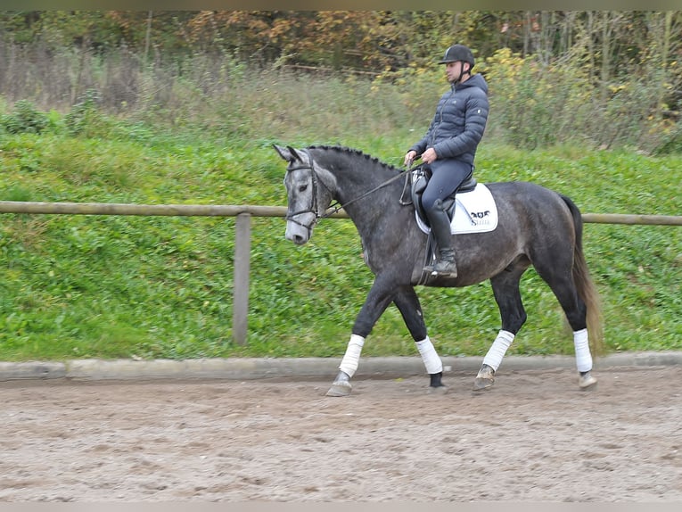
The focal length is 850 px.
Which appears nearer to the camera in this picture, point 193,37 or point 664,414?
point 664,414

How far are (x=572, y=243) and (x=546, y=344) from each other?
1518mm

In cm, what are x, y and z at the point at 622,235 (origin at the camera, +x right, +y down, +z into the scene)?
(360, -26, 1088)

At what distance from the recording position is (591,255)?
10.5 m

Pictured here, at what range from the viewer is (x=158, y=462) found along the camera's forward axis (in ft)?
17.5

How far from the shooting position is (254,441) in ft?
19.2

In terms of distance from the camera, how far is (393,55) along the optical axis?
1969cm

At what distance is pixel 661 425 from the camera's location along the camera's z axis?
20.8 feet

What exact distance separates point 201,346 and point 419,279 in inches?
91.8

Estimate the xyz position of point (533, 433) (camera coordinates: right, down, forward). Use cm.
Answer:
(138, 128, 611)

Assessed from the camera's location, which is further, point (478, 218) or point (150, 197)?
point (150, 197)

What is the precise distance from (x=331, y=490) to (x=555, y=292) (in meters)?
3.74

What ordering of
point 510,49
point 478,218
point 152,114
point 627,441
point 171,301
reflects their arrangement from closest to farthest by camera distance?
point 627,441 < point 478,218 < point 171,301 < point 152,114 < point 510,49

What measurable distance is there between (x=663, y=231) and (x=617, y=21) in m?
6.91

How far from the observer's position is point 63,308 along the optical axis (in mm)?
8626

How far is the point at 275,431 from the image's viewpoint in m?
6.14

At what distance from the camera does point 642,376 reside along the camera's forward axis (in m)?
8.33

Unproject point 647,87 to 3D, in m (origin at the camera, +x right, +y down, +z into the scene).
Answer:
(5.57, -3.05, 15.48)

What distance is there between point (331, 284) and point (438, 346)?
1.47 m

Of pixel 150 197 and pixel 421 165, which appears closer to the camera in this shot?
pixel 421 165

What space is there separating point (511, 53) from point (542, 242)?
36.6 feet

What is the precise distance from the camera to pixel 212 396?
7.22 metres

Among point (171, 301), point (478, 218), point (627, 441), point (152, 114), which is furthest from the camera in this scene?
point (152, 114)
